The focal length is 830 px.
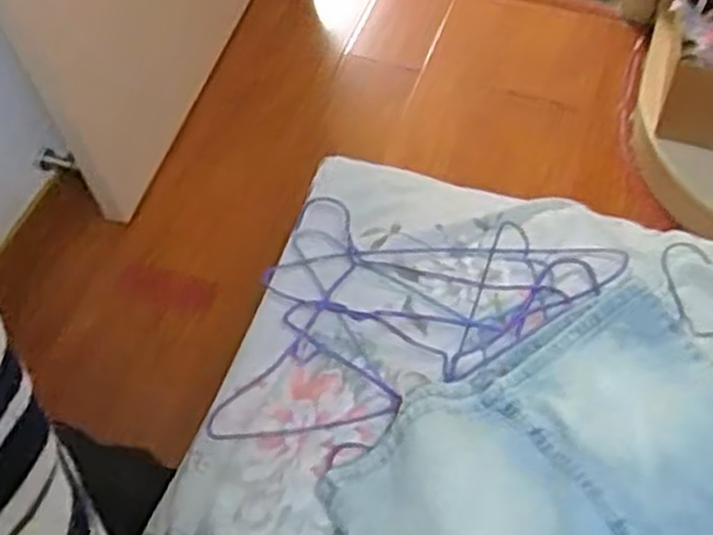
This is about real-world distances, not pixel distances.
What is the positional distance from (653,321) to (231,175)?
3.661 feet

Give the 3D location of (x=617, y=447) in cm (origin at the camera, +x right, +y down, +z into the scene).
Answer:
(22.3, 15.3, 70.5)

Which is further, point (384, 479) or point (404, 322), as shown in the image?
point (404, 322)

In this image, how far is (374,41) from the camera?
6.169ft

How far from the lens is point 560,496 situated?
658mm

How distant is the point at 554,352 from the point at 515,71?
1.043 meters

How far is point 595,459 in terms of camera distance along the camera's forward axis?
694 mm

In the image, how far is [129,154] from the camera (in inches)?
90.07

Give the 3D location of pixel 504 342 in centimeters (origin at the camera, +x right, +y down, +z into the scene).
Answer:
(14.4, 7.1, 79.8)

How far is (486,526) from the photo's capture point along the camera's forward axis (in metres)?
0.635

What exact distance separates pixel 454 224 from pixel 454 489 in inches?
11.88

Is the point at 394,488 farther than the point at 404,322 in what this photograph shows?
No

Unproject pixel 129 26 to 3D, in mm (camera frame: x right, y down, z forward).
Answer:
(-608, -652, 2220)

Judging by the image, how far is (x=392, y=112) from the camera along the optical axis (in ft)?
5.789

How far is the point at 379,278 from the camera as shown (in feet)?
2.801

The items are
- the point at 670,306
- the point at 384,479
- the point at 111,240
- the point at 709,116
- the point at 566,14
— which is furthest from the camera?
the point at 566,14

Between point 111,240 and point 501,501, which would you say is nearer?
point 501,501

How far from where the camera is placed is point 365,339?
823 millimetres

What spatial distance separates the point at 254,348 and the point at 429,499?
0.260 m

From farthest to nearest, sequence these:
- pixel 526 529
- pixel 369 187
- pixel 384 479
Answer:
pixel 369 187
pixel 384 479
pixel 526 529

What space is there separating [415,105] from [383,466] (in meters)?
1.182

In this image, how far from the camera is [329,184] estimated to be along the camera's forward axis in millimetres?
956

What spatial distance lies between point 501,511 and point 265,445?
0.240 meters
